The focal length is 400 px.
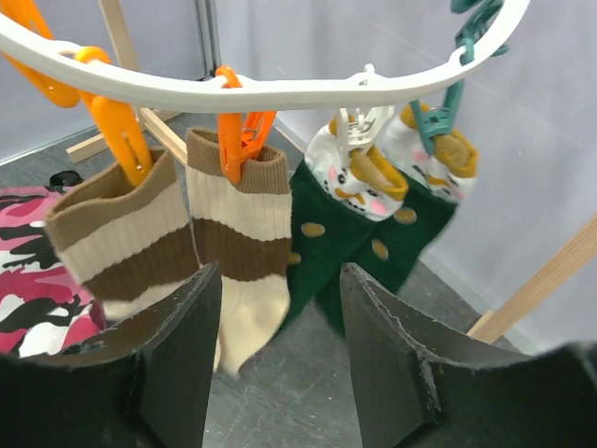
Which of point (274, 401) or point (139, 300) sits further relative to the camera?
point (274, 401)

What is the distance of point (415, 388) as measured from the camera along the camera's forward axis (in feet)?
0.216

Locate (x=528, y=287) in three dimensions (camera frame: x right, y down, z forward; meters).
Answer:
(0.146, 0.040, 0.260)

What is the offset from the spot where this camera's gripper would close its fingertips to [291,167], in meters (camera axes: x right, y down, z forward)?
(-0.005, -0.108, 0.501)

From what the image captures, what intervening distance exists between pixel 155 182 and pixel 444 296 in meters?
0.437

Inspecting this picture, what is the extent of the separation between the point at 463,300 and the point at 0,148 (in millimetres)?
776

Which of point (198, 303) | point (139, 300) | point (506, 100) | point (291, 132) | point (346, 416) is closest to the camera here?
point (198, 303)

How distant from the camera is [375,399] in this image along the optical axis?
0.094 m

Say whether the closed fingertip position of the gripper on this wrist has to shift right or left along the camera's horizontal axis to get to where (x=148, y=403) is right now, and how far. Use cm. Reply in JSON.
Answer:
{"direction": "left", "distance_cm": 1.9}

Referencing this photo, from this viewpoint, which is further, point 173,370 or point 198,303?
point 198,303

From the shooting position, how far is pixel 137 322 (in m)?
0.090

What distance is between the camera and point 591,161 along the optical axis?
36.3 cm

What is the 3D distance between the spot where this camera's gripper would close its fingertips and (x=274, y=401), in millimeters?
339

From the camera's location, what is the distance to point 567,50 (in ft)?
1.117

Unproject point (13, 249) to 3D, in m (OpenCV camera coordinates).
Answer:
(-0.351, 0.032, 0.482)

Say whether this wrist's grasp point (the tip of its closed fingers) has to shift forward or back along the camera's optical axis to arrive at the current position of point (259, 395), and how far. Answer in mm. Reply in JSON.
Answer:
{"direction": "forward", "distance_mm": 291}

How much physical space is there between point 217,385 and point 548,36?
46.4cm

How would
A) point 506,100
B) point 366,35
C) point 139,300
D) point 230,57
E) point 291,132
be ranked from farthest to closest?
point 230,57 → point 291,132 → point 366,35 → point 506,100 → point 139,300

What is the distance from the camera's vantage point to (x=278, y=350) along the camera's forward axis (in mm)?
472

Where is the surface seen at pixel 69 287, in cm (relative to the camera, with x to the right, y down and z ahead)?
(-28.0, 7.7, 48.1)

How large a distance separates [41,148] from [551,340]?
31.04 inches

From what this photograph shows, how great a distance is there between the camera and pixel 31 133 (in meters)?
0.693

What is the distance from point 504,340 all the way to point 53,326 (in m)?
0.531

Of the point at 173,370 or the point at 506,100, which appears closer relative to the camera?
the point at 173,370

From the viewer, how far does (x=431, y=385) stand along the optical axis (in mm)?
59

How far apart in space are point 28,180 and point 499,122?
25.65 inches

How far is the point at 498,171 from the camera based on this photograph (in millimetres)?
439
